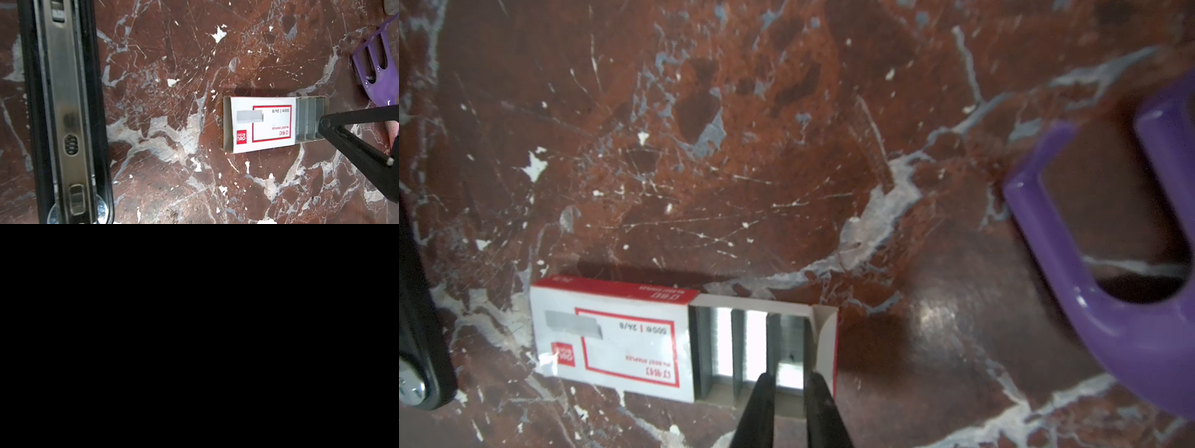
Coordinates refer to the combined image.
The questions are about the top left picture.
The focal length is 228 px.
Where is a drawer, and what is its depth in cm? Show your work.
Position in the image: (309, 121)
Edge pixels: (310, 140), (311, 96)
Apparent size = √((311 − 310)² + (140 − 96)²) = 44 px
Physical size ≈ 3.9 cm
Distance from the camera = focal length × physical size ÷ apparent size = 228 × 3.9 ÷ 44 = 20.2 cm
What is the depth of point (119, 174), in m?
0.142
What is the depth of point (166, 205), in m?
0.159
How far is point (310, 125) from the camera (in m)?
0.212
